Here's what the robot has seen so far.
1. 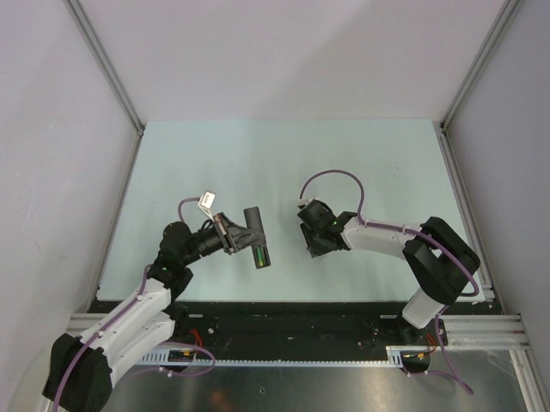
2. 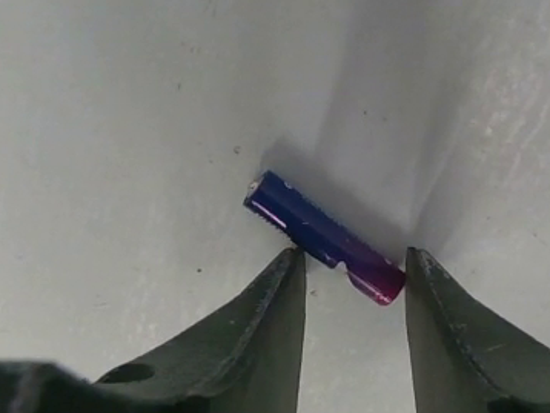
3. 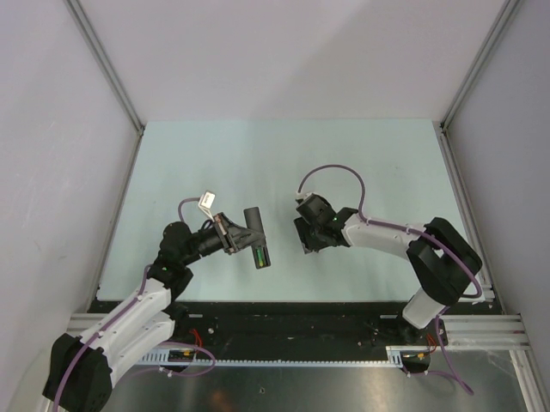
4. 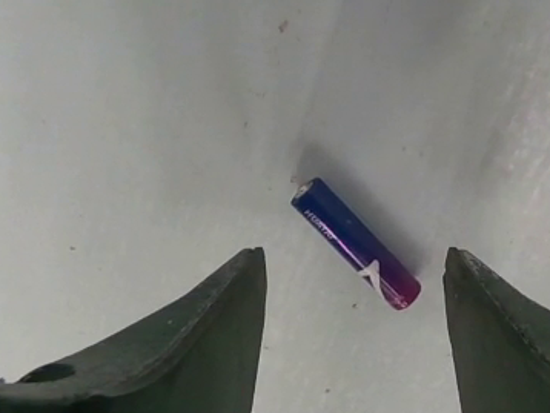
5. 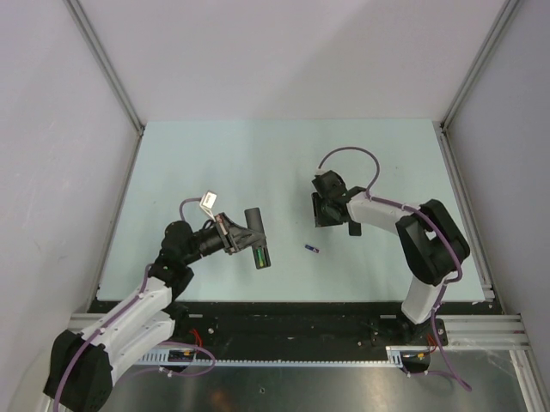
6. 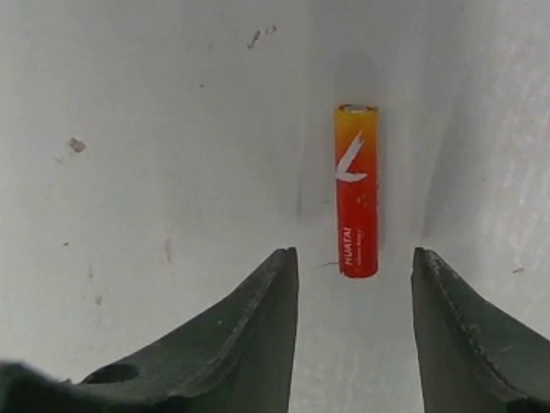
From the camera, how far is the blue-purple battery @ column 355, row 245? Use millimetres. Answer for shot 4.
157 mm or so.
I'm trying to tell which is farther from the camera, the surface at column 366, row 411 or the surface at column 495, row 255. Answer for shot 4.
I'd go with the surface at column 366, row 411.
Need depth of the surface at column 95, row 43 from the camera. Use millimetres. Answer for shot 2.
The surface at column 95, row 43 sits about 136 mm away.
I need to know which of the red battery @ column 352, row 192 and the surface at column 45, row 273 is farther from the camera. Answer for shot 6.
The surface at column 45, row 273 is the more distant one.
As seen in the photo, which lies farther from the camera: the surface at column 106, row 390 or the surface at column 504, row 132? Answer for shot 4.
The surface at column 504, row 132 is the farther one.
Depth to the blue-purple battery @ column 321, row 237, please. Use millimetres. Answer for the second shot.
Its depth is about 141 mm.
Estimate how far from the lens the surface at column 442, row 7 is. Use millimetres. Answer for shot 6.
Roughly 130 mm.
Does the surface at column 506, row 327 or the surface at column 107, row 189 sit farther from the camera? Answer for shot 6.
The surface at column 107, row 189 is the more distant one.
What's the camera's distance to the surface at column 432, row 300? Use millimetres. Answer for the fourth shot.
Close to 169 mm.
